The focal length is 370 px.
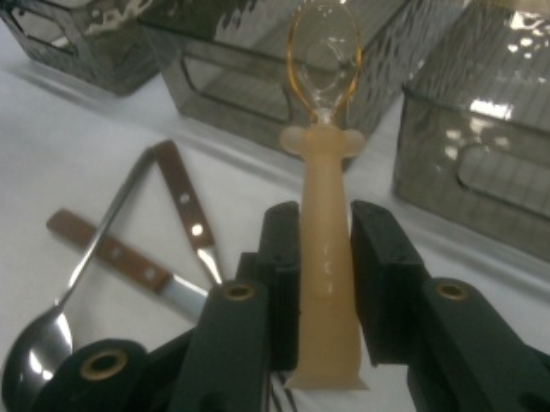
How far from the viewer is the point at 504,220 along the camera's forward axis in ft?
0.603

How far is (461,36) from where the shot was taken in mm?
217

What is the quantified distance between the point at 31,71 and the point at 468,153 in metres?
0.400

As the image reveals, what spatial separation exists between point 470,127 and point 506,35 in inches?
8.89

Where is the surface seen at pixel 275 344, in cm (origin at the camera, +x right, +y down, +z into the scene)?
(0.0, 2.7, 7.3)

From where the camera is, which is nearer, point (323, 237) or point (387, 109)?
point (323, 237)

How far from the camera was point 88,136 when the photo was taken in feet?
0.986

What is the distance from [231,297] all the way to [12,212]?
257 mm

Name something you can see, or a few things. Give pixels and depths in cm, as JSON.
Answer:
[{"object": "small plastic spoon", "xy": [325, 198], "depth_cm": 8.9}]

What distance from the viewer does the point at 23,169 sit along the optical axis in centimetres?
28.6

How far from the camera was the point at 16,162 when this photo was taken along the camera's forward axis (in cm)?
29.2

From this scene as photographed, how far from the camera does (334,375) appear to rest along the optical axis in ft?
0.247

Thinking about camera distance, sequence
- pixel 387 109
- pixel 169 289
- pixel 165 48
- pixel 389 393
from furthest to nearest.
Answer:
1. pixel 387 109
2. pixel 165 48
3. pixel 169 289
4. pixel 389 393

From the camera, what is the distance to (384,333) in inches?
2.87

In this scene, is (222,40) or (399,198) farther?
(222,40)

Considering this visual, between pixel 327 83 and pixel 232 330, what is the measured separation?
0.090 meters

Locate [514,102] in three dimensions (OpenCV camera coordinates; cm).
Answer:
(17.5, -7.6, 26.3)

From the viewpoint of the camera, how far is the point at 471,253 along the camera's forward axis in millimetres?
197
